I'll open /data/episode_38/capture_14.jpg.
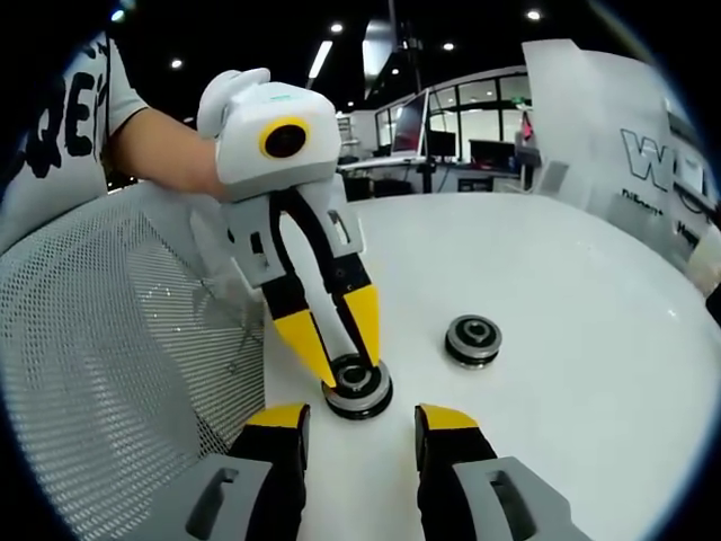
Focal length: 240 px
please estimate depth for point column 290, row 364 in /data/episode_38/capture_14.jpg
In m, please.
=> about 0.17m
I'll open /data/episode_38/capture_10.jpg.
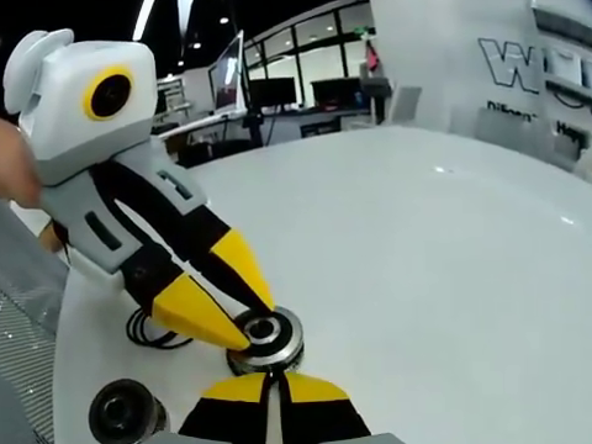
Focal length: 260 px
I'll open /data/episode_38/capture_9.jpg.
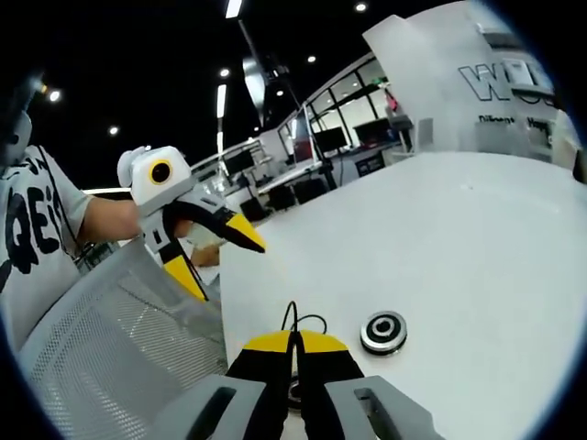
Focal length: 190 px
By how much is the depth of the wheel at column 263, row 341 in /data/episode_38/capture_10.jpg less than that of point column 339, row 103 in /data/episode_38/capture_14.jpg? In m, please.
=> 3.45m
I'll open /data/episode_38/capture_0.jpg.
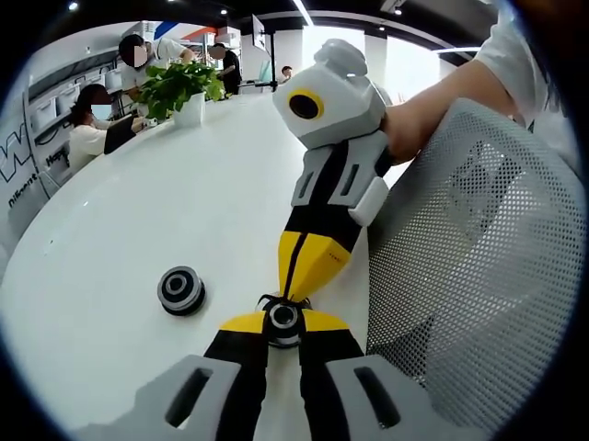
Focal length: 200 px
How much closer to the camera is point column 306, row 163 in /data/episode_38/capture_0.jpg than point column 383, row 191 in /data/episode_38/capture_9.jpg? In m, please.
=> 0.34m
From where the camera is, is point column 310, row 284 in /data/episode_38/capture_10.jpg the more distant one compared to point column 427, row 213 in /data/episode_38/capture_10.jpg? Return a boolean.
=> false
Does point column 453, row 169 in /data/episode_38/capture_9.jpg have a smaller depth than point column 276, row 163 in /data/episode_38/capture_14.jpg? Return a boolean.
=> false
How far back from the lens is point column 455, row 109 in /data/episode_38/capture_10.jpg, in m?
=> about 1.85m
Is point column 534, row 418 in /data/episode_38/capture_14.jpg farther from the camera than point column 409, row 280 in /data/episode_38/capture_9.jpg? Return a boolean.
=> false
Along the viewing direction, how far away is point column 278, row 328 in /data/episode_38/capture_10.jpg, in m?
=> about 0.12m
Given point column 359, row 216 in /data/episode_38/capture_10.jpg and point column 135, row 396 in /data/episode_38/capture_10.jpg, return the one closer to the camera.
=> point column 135, row 396 in /data/episode_38/capture_10.jpg
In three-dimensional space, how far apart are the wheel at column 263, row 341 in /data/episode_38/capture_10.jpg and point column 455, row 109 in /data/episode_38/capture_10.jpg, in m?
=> about 2.50m
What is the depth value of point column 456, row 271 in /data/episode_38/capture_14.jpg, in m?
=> about 0.27m
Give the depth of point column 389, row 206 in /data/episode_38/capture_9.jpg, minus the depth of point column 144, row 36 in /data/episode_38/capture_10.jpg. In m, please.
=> -2.09m
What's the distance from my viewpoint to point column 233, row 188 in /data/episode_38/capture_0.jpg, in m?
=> about 0.27m
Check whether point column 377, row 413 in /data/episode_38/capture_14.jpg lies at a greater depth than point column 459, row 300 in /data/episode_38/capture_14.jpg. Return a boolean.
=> false
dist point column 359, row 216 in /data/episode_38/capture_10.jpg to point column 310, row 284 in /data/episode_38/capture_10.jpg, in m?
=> about 0.12m
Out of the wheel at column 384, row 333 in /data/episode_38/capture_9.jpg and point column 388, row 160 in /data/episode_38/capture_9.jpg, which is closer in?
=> the wheel at column 384, row 333 in /data/episode_38/capture_9.jpg
